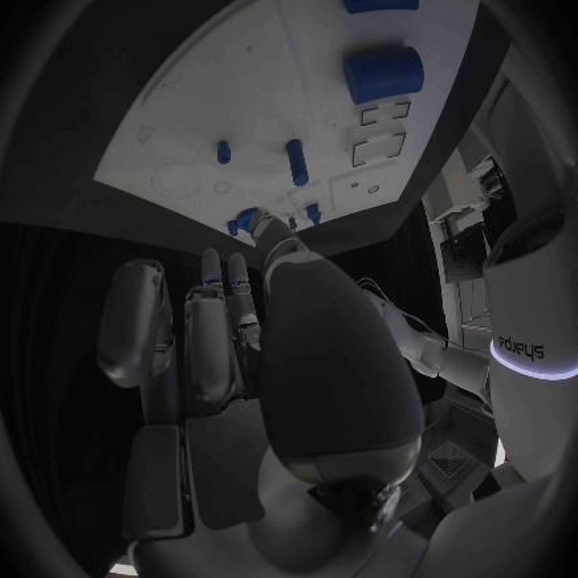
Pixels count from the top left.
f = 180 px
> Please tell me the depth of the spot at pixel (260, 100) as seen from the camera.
11.1 cm
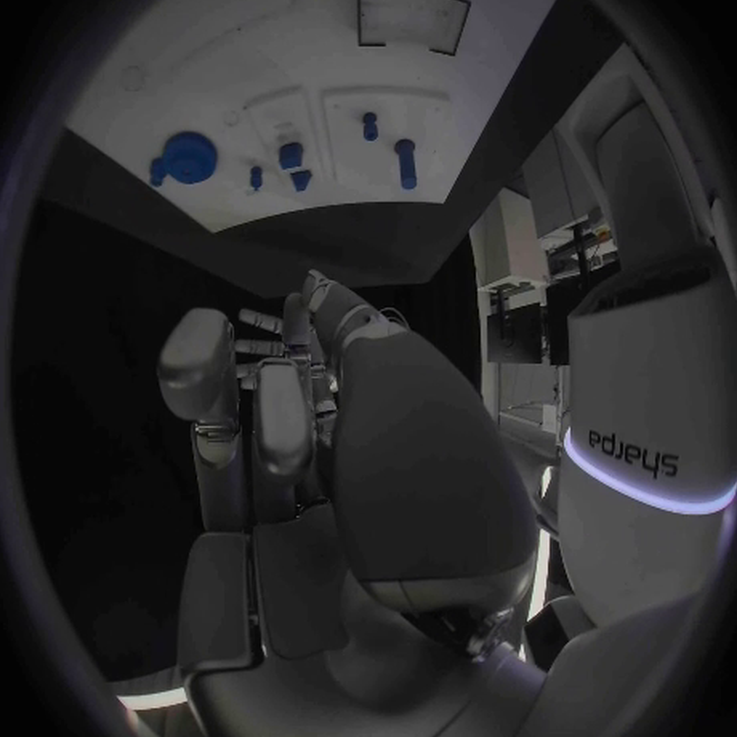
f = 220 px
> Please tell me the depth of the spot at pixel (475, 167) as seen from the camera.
21.7 cm
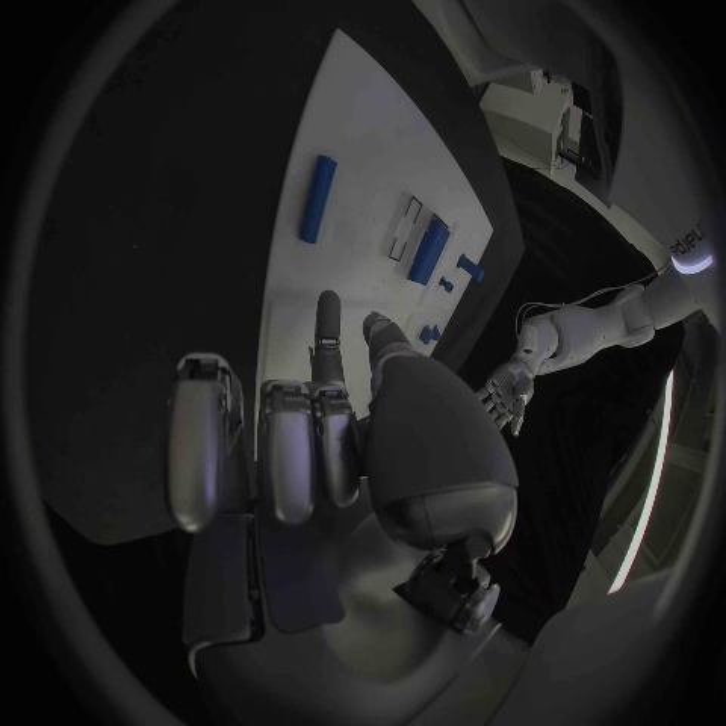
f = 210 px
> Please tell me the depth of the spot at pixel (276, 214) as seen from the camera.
12.7 cm
